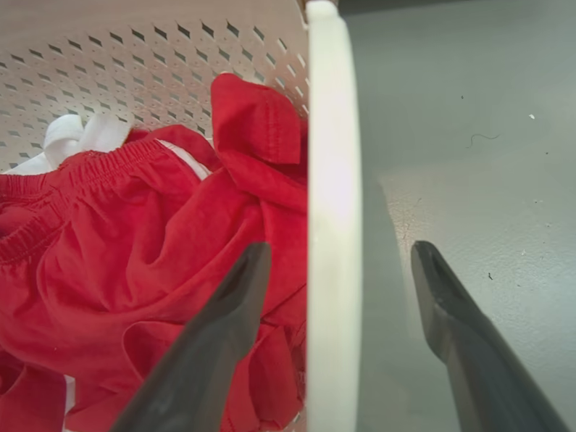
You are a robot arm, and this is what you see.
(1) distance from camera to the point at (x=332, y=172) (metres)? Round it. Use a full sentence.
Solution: Seen from the camera, the point at (x=332, y=172) lies at a depth of 0.07 meters.
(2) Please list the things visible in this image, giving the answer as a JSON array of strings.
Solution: ["perforated laundry basket", "red garments", "white fabric", "grey surface", "dark gripper fingers"]
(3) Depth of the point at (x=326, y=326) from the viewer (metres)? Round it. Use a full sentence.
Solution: The depth of the point at (x=326, y=326) is 0.07 meters.
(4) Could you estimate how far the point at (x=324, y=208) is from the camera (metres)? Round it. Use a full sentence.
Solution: Judging by eye, the point at (x=324, y=208) is 0.07 meters from the camera.
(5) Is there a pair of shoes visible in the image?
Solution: No, there are no shoes visible in the image.
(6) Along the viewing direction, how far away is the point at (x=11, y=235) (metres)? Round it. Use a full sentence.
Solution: The point at (x=11, y=235) sits 0.23 meters from the camera.
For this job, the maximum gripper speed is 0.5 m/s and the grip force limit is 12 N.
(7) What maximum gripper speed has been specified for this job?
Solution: 0.5 m/s
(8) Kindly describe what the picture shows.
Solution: The picture shows two dark gripper fingers positioned on either side of the pale rim of a perforated basket holding red clothing, with a grey surface to the right.
